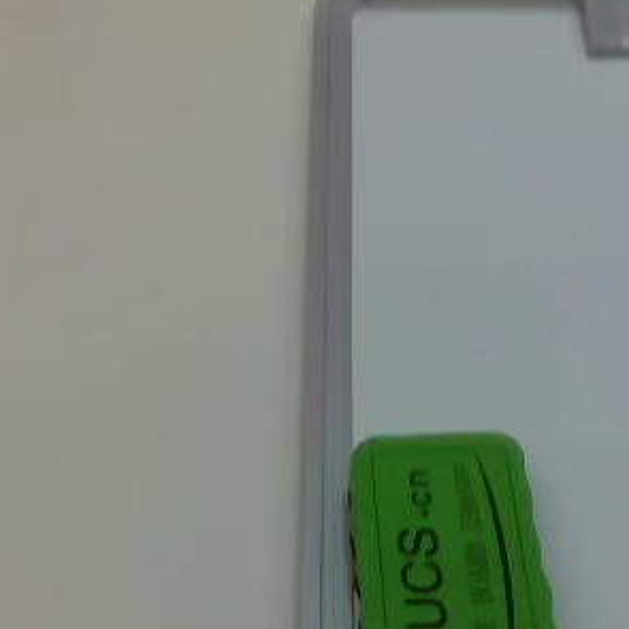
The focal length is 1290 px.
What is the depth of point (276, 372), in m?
0.48
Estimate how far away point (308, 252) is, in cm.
51.5
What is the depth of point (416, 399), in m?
0.47
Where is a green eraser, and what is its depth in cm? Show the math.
Position in the image: (459, 600)
Edge pixels: (359, 606), (550, 589)
Size in pixels = sqrt((550 - 359)^2 + (606 - 589)^2) = 192 px
Physical size ≈ 5.9 cm
Depth = focal length * physical size / size in pixels = 1290 * 5.9 / 192 = 39.6 cm
